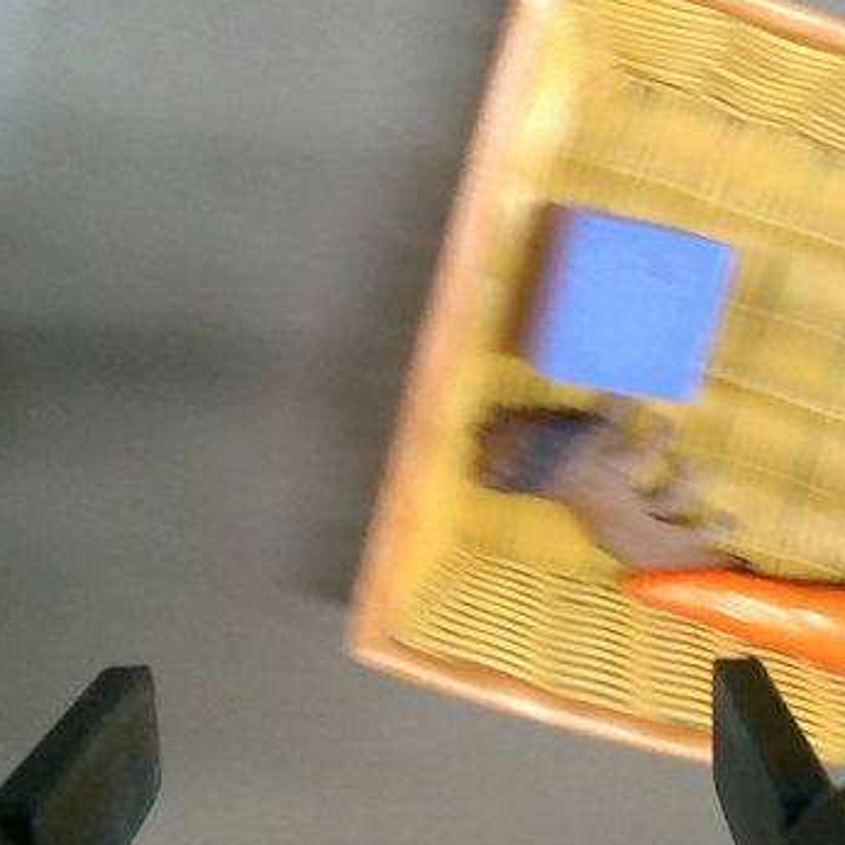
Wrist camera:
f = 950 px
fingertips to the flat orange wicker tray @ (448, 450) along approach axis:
21.3 cm.
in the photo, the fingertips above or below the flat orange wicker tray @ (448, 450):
Below.
